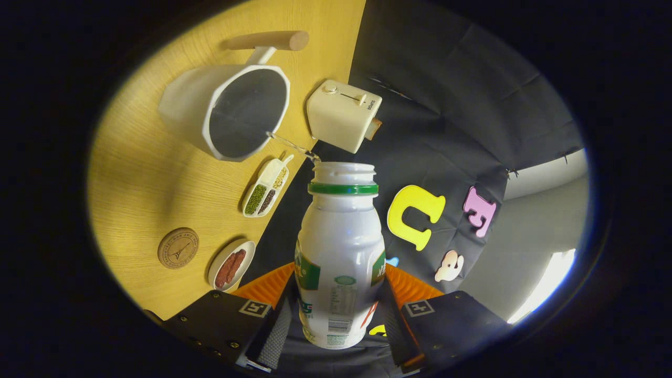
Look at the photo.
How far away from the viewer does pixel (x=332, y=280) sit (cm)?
Approx. 8.4 centimetres.

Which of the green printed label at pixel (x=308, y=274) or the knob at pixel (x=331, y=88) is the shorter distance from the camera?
The green printed label.

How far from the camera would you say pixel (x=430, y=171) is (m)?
Approx. 0.729 metres.

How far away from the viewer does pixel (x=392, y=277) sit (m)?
Approx. 0.104 metres.

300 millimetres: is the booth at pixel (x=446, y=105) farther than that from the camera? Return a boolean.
True

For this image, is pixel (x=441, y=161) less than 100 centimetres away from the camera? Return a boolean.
True

